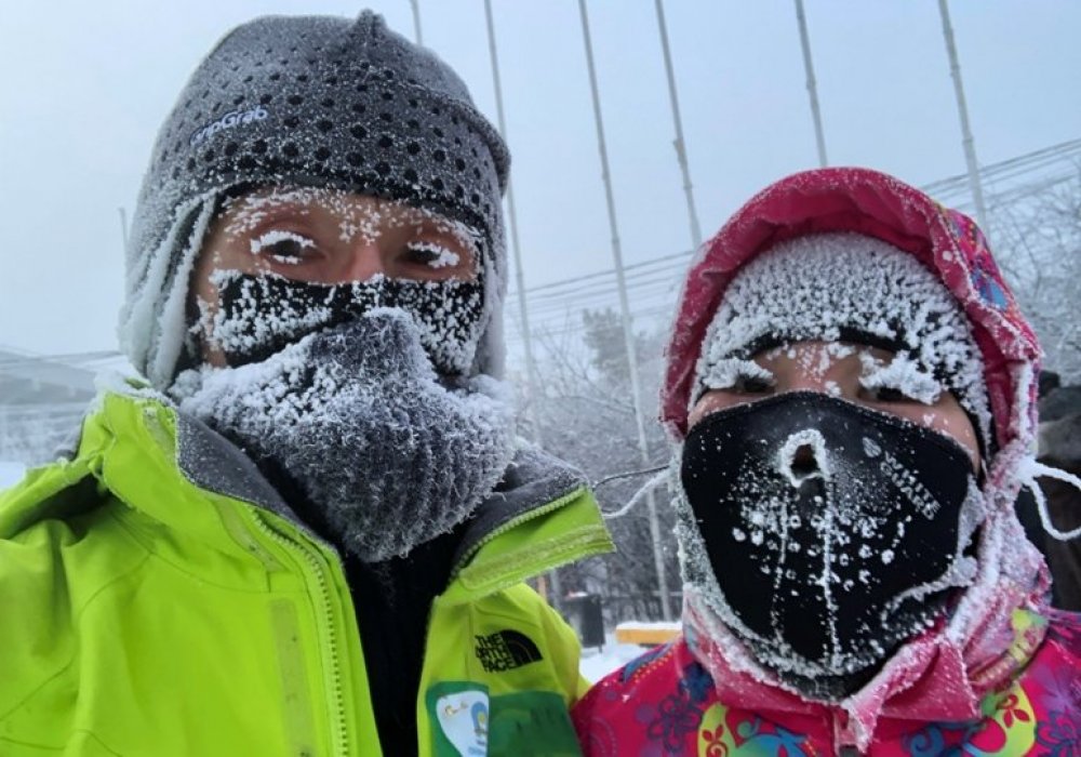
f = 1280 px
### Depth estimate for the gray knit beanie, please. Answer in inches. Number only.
24

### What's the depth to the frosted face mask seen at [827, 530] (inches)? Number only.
22

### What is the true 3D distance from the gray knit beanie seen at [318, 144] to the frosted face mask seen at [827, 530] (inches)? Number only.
12

